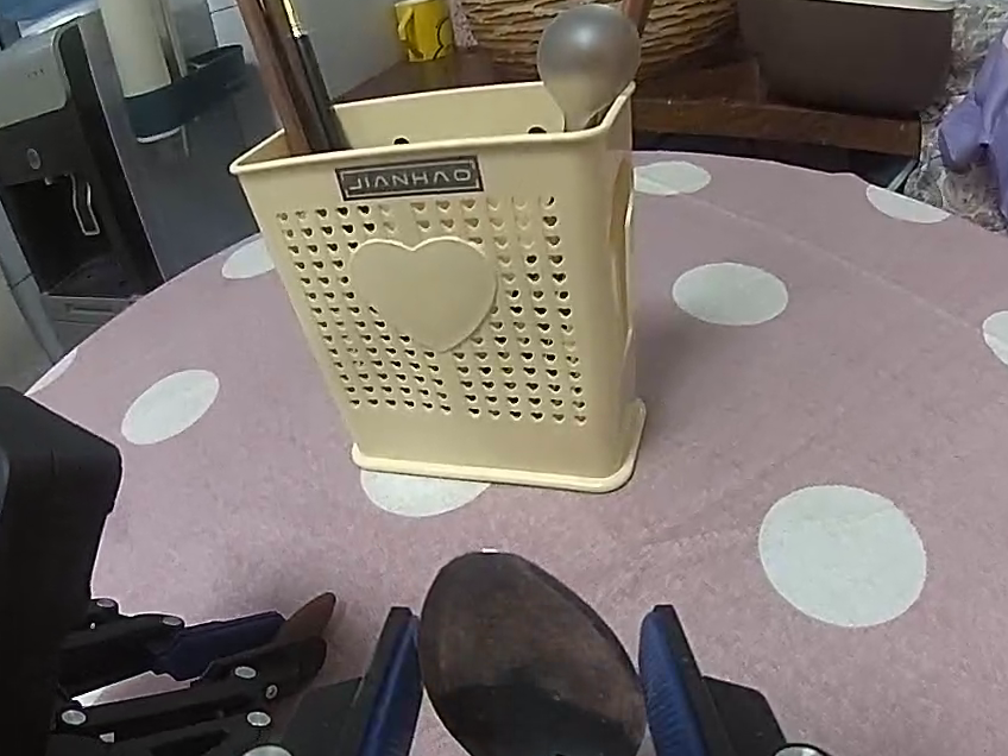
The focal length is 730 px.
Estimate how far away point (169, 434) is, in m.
0.386
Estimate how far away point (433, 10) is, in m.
1.013
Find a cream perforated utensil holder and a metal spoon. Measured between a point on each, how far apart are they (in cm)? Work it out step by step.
Cream perforated utensil holder: pixel (457, 254), depth ≈ 24.3 cm
Metal spoon: pixel (588, 45), depth ≈ 22.6 cm
Difference across the image ≈ 8.6 cm
Depth difference = 24.3 - 22.6 = 1.7 cm
Straight-line distance = sqrt(difference across the image^2 + depth difference^2) = sqrt(8.6^2 + 1.7^2) = 8.8 cm
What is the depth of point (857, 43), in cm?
57.3
